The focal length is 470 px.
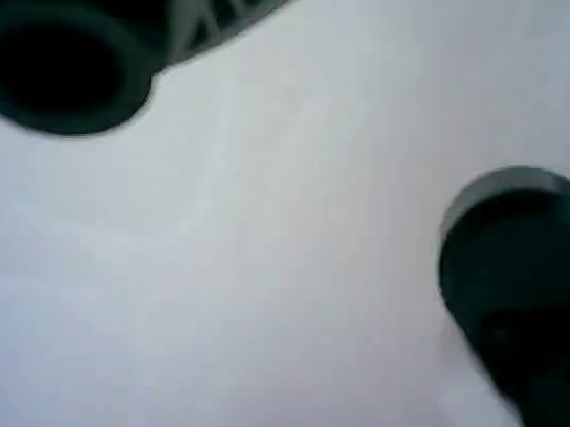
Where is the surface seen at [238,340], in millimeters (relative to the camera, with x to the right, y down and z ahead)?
(-27, 74, 276)

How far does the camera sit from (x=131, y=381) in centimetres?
27.6

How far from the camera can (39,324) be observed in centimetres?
27.5

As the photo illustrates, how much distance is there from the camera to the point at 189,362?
27.5cm

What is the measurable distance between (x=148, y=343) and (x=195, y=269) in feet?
0.164

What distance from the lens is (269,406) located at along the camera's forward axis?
0.277 meters

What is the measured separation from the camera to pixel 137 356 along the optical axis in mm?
275

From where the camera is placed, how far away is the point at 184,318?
0.901 ft

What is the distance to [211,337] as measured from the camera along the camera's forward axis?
0.275 m

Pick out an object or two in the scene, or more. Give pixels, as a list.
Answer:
- sleeve (48, 66)

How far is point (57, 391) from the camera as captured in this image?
27.7 centimetres

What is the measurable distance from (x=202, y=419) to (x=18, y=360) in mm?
111

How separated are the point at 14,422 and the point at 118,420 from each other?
0.061m

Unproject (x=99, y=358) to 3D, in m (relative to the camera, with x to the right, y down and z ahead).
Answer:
(-0.106, 0.083, 0.275)

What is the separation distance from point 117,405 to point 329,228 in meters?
0.159
